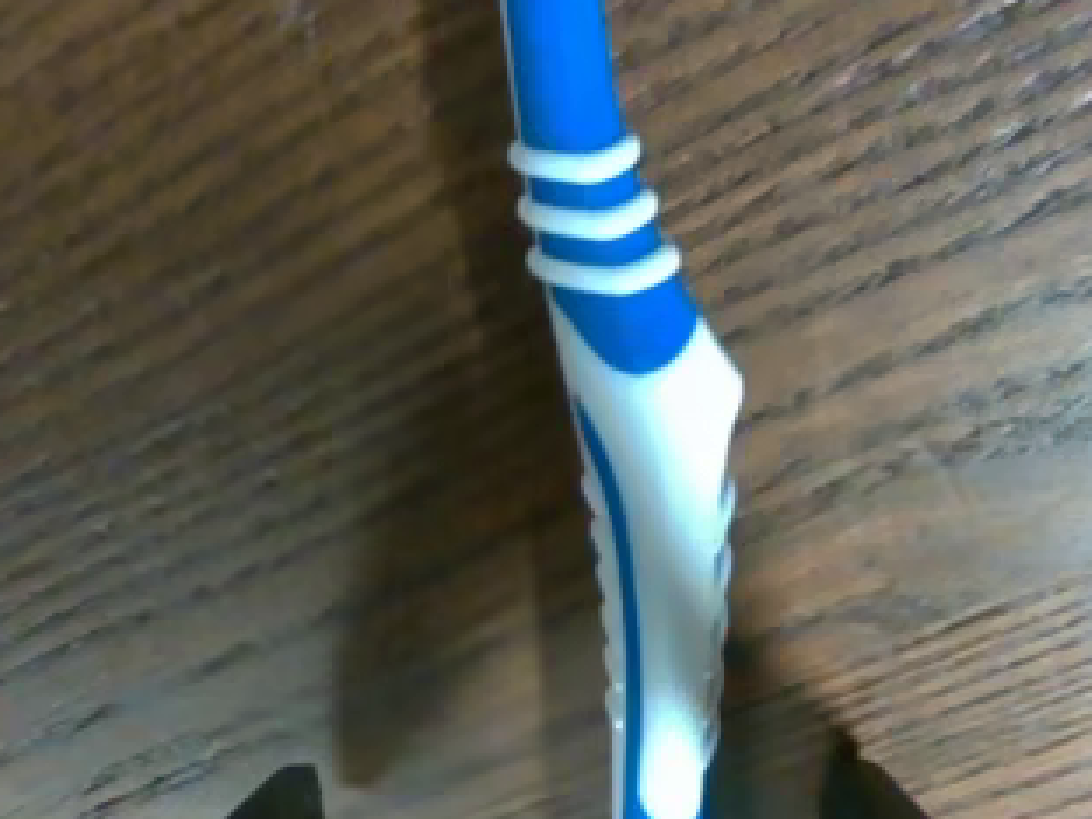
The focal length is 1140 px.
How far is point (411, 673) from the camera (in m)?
0.10
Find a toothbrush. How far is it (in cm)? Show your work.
Pixel: (652, 383)
Opposite edges: (577, 419), (740, 400)
Apparent size = sqrt((740 - 577)^2 + (419 - 400)^2) = 164 px
True size: about 1.2 cm
Distance from the camera = focal length * true size / apparent size = 1140 * 1.2 / 164 = 8.3 cm
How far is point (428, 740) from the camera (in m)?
0.10
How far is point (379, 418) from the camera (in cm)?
8.9
